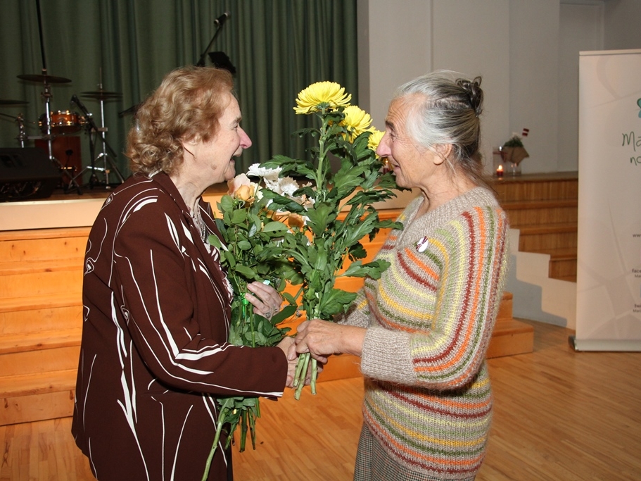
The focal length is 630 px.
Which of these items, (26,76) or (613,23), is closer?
(26,76)

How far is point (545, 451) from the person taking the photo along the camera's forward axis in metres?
3.00

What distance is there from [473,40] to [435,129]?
22.7 feet

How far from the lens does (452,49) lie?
25.1 feet

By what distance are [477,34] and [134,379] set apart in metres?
7.44

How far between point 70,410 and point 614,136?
12.5ft

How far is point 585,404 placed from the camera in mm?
3539

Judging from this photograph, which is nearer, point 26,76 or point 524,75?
point 26,76

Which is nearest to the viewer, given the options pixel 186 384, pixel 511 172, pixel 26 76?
pixel 186 384

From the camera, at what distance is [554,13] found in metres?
8.42

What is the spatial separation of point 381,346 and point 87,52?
22.5 ft

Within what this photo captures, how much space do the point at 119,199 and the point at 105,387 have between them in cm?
40

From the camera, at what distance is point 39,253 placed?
415 centimetres

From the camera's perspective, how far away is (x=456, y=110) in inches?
55.8

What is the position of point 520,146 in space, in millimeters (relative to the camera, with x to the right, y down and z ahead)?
(2505, -1182, 7851)

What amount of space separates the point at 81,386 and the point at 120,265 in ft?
1.14

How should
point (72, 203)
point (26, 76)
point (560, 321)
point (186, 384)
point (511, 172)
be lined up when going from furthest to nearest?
point (511, 172)
point (26, 76)
point (560, 321)
point (72, 203)
point (186, 384)

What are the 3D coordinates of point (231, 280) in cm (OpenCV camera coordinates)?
(-21, 10, 149)

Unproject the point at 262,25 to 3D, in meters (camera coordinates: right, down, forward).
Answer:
(-0.72, -2.64, 7.71)

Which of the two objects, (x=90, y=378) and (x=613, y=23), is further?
(x=613, y=23)

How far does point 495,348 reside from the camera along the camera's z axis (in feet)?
14.3

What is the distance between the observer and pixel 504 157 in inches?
311

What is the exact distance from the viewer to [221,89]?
58.0 inches
